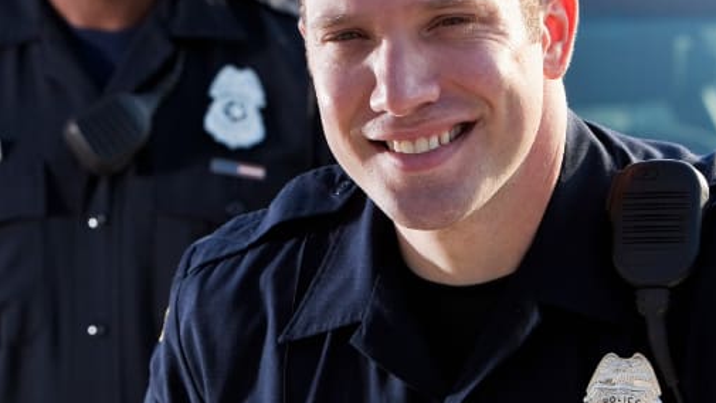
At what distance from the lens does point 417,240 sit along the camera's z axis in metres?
2.17

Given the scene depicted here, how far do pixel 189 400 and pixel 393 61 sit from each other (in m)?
0.45

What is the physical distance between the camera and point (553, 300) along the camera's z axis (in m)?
2.15

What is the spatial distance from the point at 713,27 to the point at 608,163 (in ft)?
5.57

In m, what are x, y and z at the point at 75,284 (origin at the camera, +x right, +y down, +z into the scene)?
(-0.38, 0.11, 3.15)

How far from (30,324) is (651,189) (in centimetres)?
120

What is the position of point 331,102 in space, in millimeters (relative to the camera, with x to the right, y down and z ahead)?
(-24, -88, 2102)

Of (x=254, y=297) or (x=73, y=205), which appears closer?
(x=254, y=297)

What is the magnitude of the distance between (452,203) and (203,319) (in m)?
0.34

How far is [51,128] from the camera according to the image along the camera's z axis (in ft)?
10.5

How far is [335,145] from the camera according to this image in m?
2.14

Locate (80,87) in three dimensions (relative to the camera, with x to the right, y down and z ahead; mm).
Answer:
(-384, -158, 3237)

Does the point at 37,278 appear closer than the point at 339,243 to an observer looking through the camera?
No

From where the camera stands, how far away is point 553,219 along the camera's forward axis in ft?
7.21

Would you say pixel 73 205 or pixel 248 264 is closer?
pixel 248 264

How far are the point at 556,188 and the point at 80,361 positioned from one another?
1.09 meters

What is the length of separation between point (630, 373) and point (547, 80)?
0.92 feet

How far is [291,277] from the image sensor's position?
228 cm

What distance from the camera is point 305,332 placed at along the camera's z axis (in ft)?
7.31

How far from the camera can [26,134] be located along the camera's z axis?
10.5 feet

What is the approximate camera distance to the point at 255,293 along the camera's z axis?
228cm
